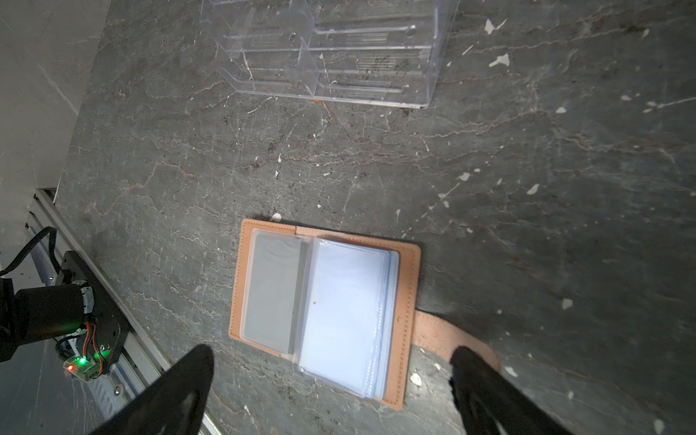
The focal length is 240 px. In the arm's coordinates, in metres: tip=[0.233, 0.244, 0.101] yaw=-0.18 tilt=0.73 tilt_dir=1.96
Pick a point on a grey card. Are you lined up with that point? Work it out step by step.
Grey card: pixel (275, 290)
Where the gripper would land if it went straight down: (382, 309)
Gap right in the image ≈ -0.093 m
Gap up in the image ≈ 0.007 m
Image right, in the arm's axes = (cos(yaw), sin(yaw)) = (cos(-0.18), sin(-0.18)) = (0.984, -0.179)
Image up, in the arm's axes = (-sin(yaw), cos(yaw)) = (0.179, 0.984)
Move = gap right × image right + gap up × image up = -0.093 × (0.984, -0.179) + 0.007 × (0.179, 0.984) = (-0.090, 0.024) m
New position = tip + move = (0.233, 0.244) + (-0.090, 0.024) = (0.143, 0.268) m
Distance to move = √((-0.090)² + 0.024²) = 0.093 m
Lined up (within 0.02 m)? 0.093 ≥ 0.02, so no
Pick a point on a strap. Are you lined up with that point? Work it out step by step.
Strap: pixel (444, 332)
Where the gripper would land if it went straight down: (382, 309)
Gap right in the image ≈ 0.038 m
Gap up in the image ≈ -0.010 m
Image right, in the arm's axes = (cos(yaw), sin(yaw)) = (cos(-0.18), sin(-0.18)) = (0.984, -0.179)
Image up, in the arm's axes = (-sin(yaw), cos(yaw)) = (0.179, 0.984)
Move = gap right × image right + gap up × image up = 0.038 × (0.984, -0.179) + (-0.010) × (0.179, 0.984) = (0.036, -0.017) m
New position = tip + move = (0.233, 0.244) + (0.036, -0.017) = (0.269, 0.227) m
Distance to move = √(0.036² + (-0.017)²) = 0.040 m
Lined up (within 0.02 m)? 0.040 ≥ 0.02, so no
